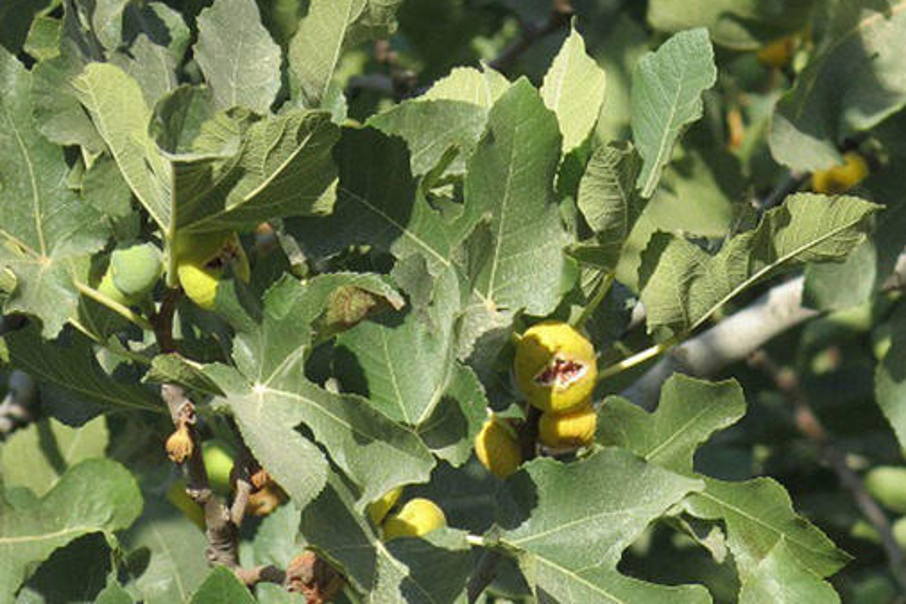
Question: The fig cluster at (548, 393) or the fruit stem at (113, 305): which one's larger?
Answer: the fig cluster

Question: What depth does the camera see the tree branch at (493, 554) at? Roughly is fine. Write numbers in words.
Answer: one hundred thirty centimetres

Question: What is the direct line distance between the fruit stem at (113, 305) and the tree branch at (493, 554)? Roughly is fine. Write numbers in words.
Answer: twenty-two centimetres

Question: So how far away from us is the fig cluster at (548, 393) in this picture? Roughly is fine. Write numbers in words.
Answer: one hundred twenty-four centimetres

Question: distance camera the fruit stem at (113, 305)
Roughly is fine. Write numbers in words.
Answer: one hundred twenty-three centimetres

